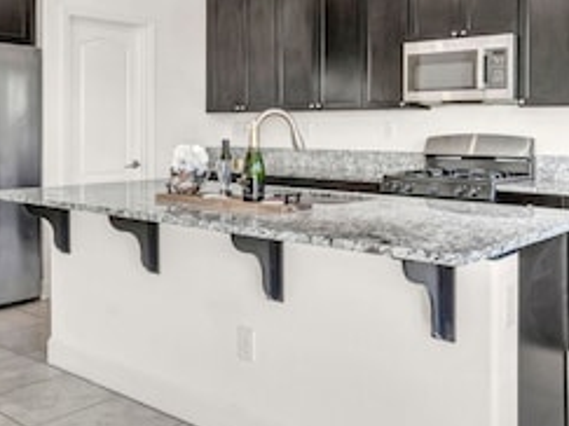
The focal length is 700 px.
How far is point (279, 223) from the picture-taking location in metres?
2.32

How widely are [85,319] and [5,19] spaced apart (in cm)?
246

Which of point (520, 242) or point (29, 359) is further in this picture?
point (29, 359)

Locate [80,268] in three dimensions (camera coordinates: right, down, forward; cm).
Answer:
(-102, 25, 360)

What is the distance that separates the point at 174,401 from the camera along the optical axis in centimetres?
315

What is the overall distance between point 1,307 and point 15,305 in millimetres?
106

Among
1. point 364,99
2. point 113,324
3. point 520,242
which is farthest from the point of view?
point 364,99

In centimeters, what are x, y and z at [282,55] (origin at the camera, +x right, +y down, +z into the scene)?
(-2, -126, 541)

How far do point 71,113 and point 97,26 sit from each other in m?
0.72

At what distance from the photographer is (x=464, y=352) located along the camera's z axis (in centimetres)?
220

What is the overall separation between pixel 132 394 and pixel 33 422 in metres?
0.43

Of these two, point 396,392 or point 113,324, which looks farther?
point 113,324

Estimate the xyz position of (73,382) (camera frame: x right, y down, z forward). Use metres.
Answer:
(-1.01, 0.79, 3.57)

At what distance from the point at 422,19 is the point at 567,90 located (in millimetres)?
1091

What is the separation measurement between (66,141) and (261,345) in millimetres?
2867

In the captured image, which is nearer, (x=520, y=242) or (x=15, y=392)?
(x=520, y=242)

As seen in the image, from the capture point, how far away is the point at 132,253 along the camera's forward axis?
130 inches

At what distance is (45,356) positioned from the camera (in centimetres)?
391

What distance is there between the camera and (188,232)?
3006mm

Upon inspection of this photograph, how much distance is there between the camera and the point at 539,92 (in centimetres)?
414

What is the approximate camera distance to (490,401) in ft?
7.10

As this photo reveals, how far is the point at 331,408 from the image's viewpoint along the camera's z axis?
259 cm

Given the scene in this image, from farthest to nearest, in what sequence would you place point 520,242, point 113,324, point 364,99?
1. point 364,99
2. point 113,324
3. point 520,242
